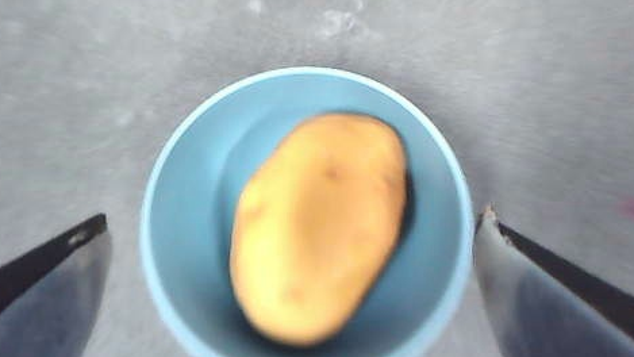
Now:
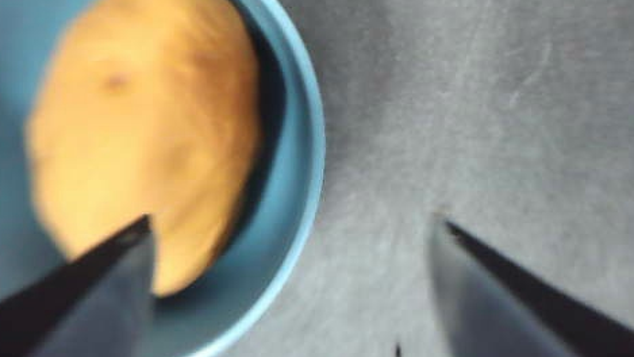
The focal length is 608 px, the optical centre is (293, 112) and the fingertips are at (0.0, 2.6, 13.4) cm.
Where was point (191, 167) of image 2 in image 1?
[363, 249]
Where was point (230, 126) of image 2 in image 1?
[392, 230]
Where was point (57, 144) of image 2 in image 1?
[273, 203]
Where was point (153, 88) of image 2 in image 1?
[358, 187]
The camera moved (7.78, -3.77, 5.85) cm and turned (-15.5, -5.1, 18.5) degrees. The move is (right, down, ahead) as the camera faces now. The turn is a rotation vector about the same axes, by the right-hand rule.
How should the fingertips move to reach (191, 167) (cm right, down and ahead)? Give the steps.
Match in image 1: (363, 249)
Lens distortion: small
Without the rotation = (363, 249) rotated by (15.5, 5.1, -18.5) degrees = (430, 48)
Parallax in x = 430 - 191 = 239 px
Pixels from centre = 430 - 293 = 137 px
Depth = (focal length * move right - pixels from centre * move ahead) / parallax = (608 * 7.78 - 137 * 5.85) / 239 = (4730.24 - 801.45) / 239 = 3928.79 / 239 = 16.4 cm
Right of the camera = (x - centre x) * depth / focal length = (191 - 293) * 16.4 / 608 = -2.8 cm
Down from the camera = (y - centre y) * depth / focal length = (167 - 112) * 16.4 / 608 = 1.5 cm
Offset = (right, down, depth) - fingertips = (-2.8, 1.5, 16.4) - (0.0, 2.6, 13.4) = (-2.8, -1.1, 3.0) cm
Between the fingers? no
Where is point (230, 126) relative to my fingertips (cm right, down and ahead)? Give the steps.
Match in image 1: (392, 230)
Lens distortion: small
Without the rotation = (392, 230) rotated by (15.5, 5.1, -18.5) degrees = (453, 21)
Parallax in x = 453 - 230 = 223 px
Pixels from centre = 453 - 293 = 160 px
Depth = (focal length * move right - pixels from centre * move ahead) / parallax = (608 * 7.78 - 160 * 5.85) / 223 = (4730.24 - 936) / 223 = 3794.24 / 223 = 17.0 cm
Right of the camera = (x - centre x) * depth / focal length = (230 - 293) * 17.0 / 608 = -1.8 cm
Down from the camera = (y - centre y) * depth / focal length = (126 - 112) * 17.0 / 608 = 0.4 cm
Offset = (right, down, depth) - fingertips = (-1.8, 0.4, 17.0) - (0.0, 2.6, 13.4) = (-1.8, -2.2, 3.6) cm
Between the fingers? no
